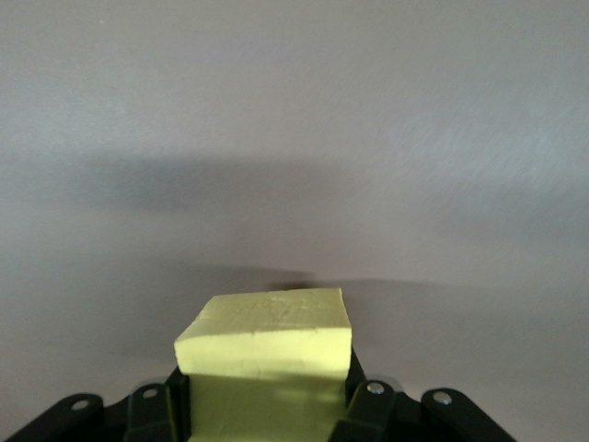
What's the distance from my viewpoint to pixel [248, 38]?
[1] 0.190 meters [2] 0.096 meters [3] 0.135 meters
-> 1
What's the z-distance of pixel [261, 368] from the camera?
[1] 0.119 meters [2] 0.178 meters
-> 1
What is the depth value of pixel [327, 264]?
[1] 0.205 meters [2] 0.383 meters
-> 1
What's the camera depth reading for pixel [436, 76]?
[1] 0.128 meters [2] 0.183 meters [3] 0.263 meters
-> 2
please estimate depth for pixel [495, 308]
[1] 0.111 meters [2] 0.356 meters [3] 0.199 meters
-> 3
How far is pixel [413, 211] from me, looking through this camera?
[1] 0.049 meters [2] 0.098 meters [3] 0.195 meters [4] 0.390 meters
-> 3
Please tell me the depth of pixel [118, 156] as seen from the camera.
[1] 0.096 meters [2] 0.020 meters [3] 0.044 meters [4] 0.208 meters
-> 4
From pixel [495, 308], how far is pixel [436, 76]?
[1] 0.063 meters [2] 0.272 meters [3] 0.131 meters
-> 3
